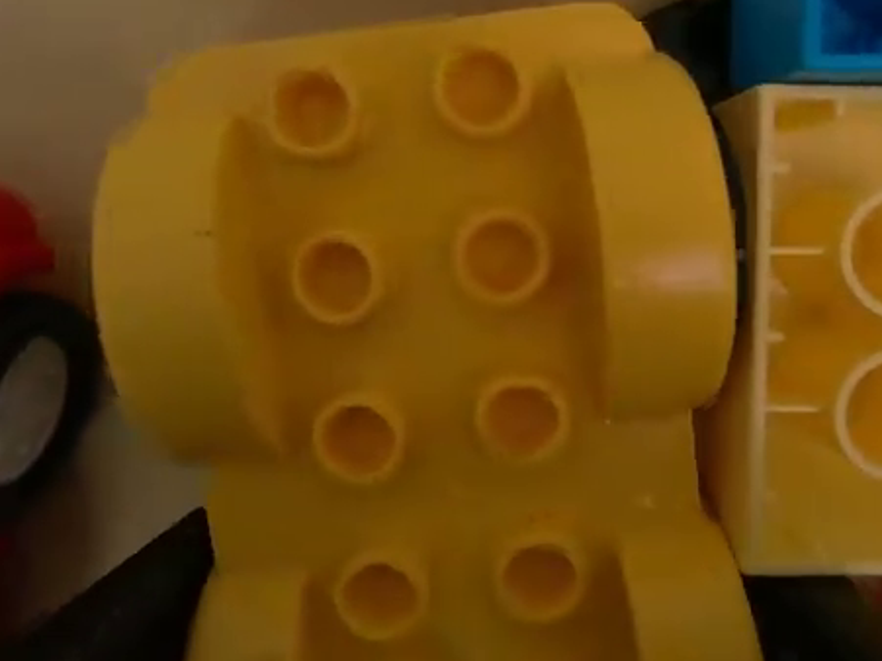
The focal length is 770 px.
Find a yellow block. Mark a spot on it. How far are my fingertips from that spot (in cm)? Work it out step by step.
Where the fingertips would meet: pixel (474, 556), depth ~ 9.5 cm
Yellow block: pixel (417, 263), depth ~ 6.8 cm
Ahead = object depth - fingertip depth = 6.8 - 9.5 = -2.7 cm
Right of the fingertips ~ -0.5 cm
Down from the fingertips ~ -3.6 cm
Distance = sqrt(ahead**2 + right**2 + down**2) = sqrt((-2.7)**2 + (-0.5)**2 + (-3.6)**2) = 4.5 cm
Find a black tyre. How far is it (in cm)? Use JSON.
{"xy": [16, 380], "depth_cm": 8.2}
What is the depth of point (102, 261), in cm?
6.0
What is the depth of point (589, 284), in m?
0.07
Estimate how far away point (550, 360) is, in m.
0.07
